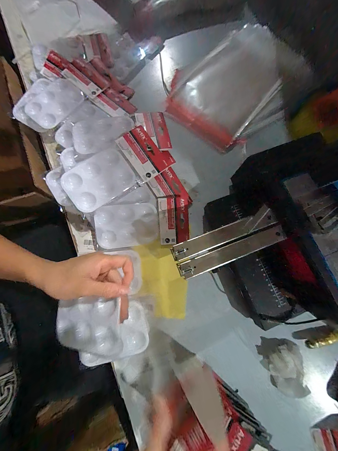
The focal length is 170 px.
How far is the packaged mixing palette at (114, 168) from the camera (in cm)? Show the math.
Endpoints: (70, 199), (155, 144)
Actual size ≈ 19.9 cm
Apparent size = sqrt((155 - 70)^2 + (199 - 144)^2) = 101 px
Depth = focal length * actual size / apparent size = 170 * 19.9 / 101 = 33.5 cm
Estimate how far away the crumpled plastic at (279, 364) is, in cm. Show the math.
Endpoints: (275, 337), (292, 397)
Actual size ≈ 11.8 cm
Apparent size = sqrt((292 - 275)^2 + (397 - 337)^2) = 62 px
Depth = focal length * actual size / apparent size = 170 * 11.8 / 62 = 32.4 cm
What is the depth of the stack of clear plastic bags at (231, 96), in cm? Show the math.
Endpoints: (166, 111), (272, 35)
Actual size ≈ 34.7 cm
Apparent size = sqrt((272 - 166)^2 + (111 - 35)^2) = 130 px
Depth = focal length * actual size / apparent size = 170 * 34.7 / 130 = 45.4 cm
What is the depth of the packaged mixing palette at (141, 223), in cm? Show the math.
Endpoints: (94, 229), (188, 221)
Actual size ≈ 19.7 cm
Apparent size = sqrt((188 - 94)^2 + (229 - 221)^2) = 94 px
Depth = focal length * actual size / apparent size = 170 * 19.7 / 94 = 35.6 cm
